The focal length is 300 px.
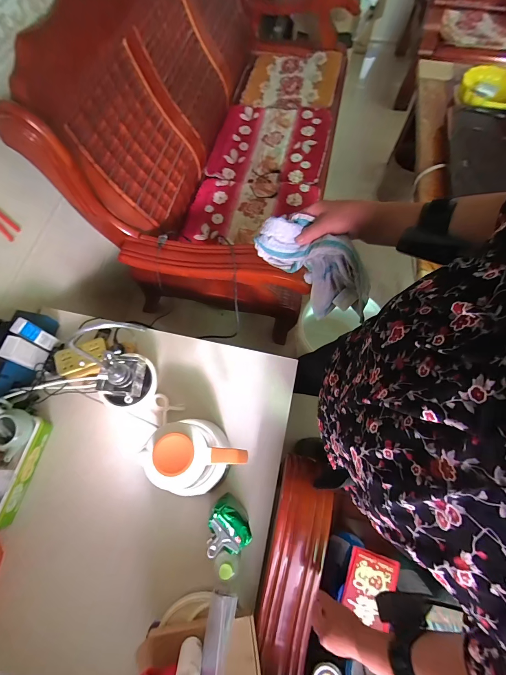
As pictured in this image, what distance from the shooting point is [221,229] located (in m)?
1.22

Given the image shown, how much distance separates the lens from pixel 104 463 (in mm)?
790

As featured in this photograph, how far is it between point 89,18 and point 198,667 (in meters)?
1.43

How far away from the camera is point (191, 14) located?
3.748ft

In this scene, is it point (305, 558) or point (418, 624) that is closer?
point (418, 624)

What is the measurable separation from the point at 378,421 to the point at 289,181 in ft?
4.07

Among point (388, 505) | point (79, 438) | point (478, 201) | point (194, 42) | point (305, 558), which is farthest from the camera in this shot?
point (194, 42)

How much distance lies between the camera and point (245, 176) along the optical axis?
1321 mm

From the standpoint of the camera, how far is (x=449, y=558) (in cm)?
21.2

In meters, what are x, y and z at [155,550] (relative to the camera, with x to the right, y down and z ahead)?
(-0.231, 0.505, 0.707)

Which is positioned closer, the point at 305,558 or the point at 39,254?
the point at 305,558

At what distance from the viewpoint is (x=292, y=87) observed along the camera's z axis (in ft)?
5.02

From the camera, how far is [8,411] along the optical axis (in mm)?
688

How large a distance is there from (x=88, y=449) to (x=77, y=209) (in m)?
0.69

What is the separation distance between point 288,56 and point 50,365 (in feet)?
6.37

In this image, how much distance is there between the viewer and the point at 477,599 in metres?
0.20

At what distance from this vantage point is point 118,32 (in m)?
0.87

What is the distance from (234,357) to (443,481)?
65.8cm

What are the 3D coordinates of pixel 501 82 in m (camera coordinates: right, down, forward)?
(1.085, -1.114, 1.300)

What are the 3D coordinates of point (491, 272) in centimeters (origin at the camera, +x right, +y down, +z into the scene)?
(17.7, -4.8, 22.0)

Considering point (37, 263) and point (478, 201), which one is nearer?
point (478, 201)

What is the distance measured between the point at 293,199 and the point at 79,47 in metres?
0.79

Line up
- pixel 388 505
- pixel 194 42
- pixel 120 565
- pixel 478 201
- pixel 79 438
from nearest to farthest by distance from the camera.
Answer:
pixel 388 505 < pixel 478 201 < pixel 120 565 < pixel 79 438 < pixel 194 42
